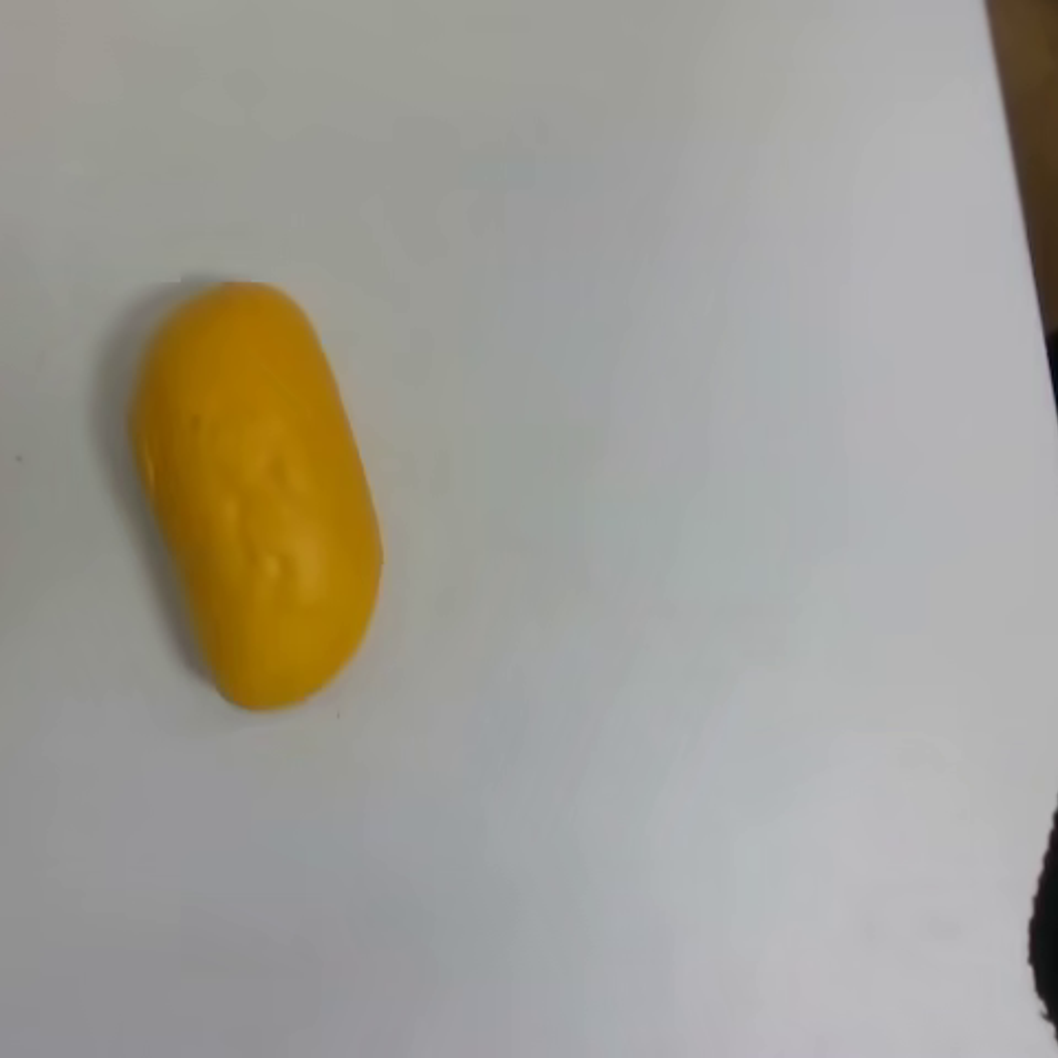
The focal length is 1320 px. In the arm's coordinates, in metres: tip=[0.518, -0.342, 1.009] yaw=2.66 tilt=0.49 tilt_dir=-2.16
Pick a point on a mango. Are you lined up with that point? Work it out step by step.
Mango: at (256, 490)
Where the gripper would land: (423, 730)
Gap right in the picture ≈ -0.046 m
Gap up in the picture ≈ 0.066 m
Picture right, in the arm's axes = (cos(yaw), sin(yaw)) = (cos(2.66), sin(2.66)) = (-0.886, 0.463)
Picture up, in the arm's axes = (-sin(yaw), cos(yaw)) = (-0.463, -0.886)
Move = gap right × picture right + gap up × picture up = -0.046 × (-0.886, 0.463) + 0.066 × (-0.463, -0.886) = (0.010, -0.080) m
Goal = tip + move = (0.518, -0.342) + (0.010, -0.080) = (0.528, -0.422) m
Length of the move = √(0.010² + (-0.080)²) = 0.081 m
Lined up (within 0.02 m)? 0.081 ≥ 0.02, so no
